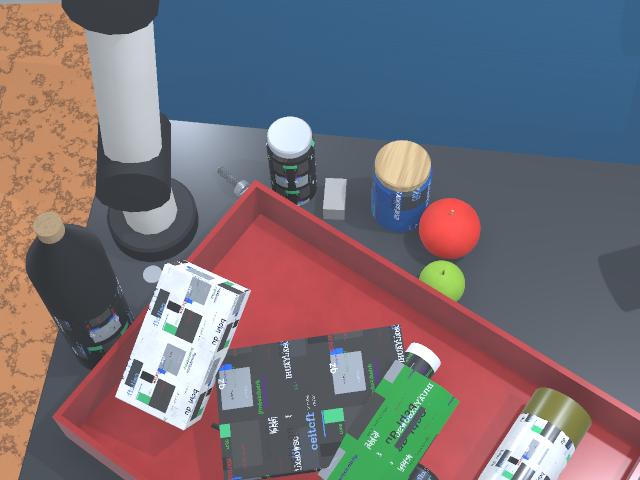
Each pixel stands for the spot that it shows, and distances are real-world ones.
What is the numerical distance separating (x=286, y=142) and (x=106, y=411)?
1.342ft

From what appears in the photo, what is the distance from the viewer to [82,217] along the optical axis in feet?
8.34

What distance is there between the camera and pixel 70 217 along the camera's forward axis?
2544 millimetres

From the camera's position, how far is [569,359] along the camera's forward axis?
4.563ft

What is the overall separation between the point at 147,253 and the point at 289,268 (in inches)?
7.47

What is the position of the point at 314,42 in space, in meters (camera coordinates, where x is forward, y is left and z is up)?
(1.648, 0.008, 0.298)

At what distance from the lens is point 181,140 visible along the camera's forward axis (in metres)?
1.57

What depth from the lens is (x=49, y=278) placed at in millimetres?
1185

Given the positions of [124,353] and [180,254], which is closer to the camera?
[124,353]

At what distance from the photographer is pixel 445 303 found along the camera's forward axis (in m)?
1.35

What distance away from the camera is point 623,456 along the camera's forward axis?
132.6 cm

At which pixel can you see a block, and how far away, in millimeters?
(334, 198), 1482 millimeters

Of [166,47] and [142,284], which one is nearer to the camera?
[142,284]

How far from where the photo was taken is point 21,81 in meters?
2.73

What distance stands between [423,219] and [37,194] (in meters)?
1.40

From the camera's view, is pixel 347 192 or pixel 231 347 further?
pixel 347 192

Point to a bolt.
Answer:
[233,181]

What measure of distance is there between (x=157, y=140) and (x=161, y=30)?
43.1 centimetres

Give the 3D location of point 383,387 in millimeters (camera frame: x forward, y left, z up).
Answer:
(1280, -75, -173)
